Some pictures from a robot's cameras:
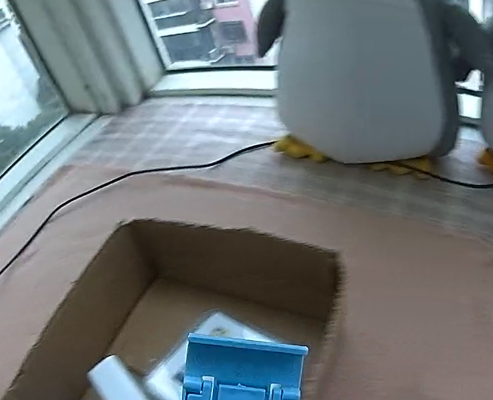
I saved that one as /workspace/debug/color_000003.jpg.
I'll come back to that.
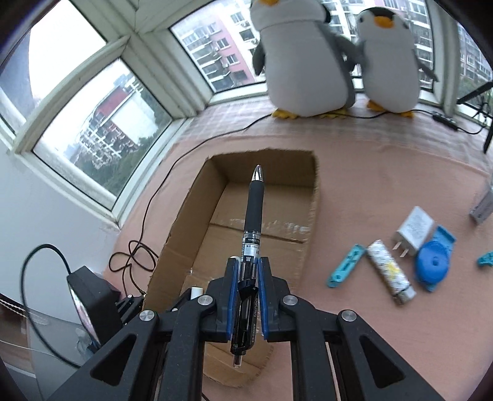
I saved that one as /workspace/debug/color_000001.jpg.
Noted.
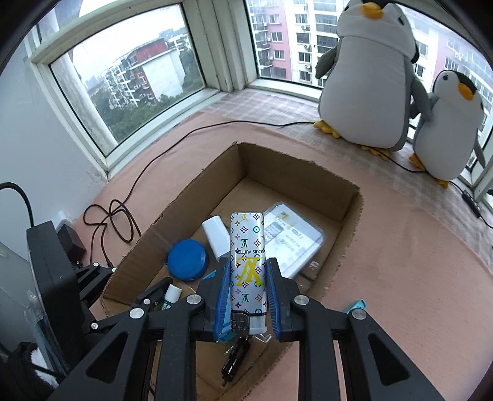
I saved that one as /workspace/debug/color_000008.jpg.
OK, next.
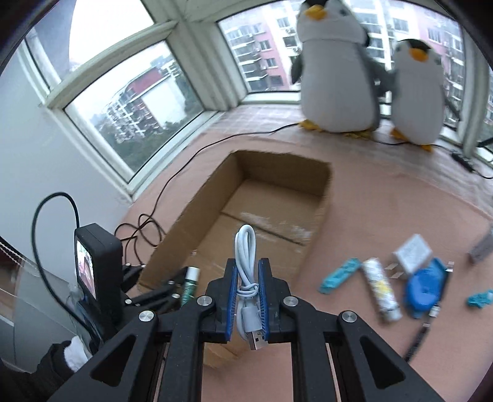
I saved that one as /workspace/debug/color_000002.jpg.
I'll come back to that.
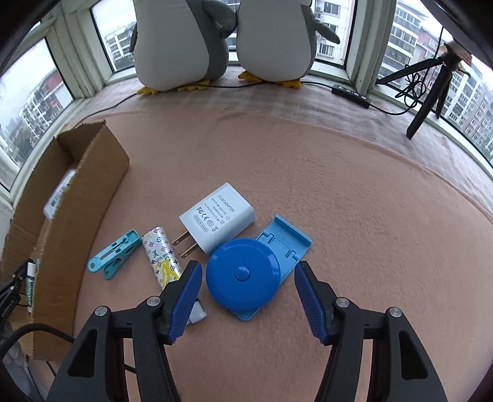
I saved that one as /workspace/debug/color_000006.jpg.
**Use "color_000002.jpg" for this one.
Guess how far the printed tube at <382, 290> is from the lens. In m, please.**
0.161

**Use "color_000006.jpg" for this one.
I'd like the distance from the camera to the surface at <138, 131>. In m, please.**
0.221

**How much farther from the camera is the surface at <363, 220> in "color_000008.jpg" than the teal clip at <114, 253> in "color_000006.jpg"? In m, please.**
0.088

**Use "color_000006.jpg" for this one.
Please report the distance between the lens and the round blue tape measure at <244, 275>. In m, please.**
0.119

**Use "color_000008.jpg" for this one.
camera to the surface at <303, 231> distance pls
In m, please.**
0.184

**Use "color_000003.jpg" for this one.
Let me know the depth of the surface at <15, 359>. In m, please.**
0.295

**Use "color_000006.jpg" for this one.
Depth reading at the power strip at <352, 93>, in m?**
0.235

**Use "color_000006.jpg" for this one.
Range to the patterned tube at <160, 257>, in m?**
0.134

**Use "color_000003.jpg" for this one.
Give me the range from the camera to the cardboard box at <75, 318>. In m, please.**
0.250

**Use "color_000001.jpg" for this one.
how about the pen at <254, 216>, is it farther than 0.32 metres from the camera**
No.

